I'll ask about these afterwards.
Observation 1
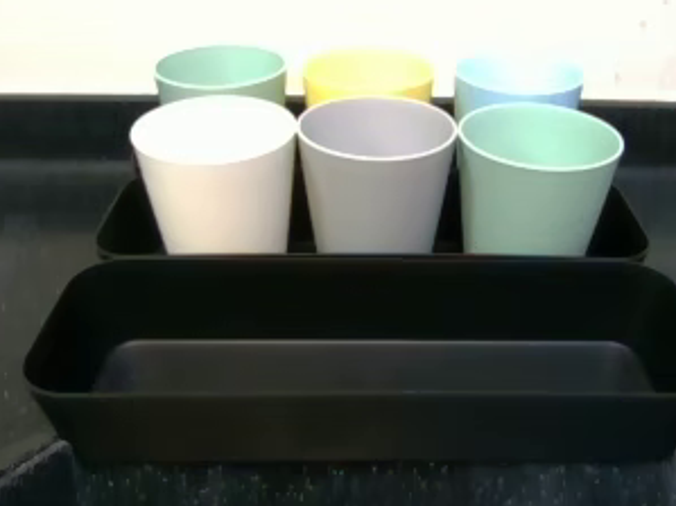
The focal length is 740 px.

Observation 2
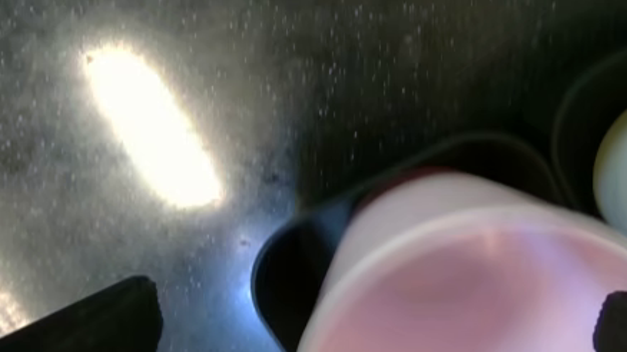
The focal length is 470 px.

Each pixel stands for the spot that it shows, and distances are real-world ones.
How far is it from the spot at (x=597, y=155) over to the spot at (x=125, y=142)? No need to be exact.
16 cm
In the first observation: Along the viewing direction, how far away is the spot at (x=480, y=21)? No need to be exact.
45 cm
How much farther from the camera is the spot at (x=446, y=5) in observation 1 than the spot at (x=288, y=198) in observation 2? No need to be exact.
28 cm
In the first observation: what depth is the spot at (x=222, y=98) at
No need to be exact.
36 cm
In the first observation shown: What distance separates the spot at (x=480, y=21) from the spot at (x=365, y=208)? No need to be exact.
19 cm
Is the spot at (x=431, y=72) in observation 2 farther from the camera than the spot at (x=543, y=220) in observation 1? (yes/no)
no
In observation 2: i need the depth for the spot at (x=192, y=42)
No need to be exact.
15 cm
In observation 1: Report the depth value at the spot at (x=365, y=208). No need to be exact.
33 cm
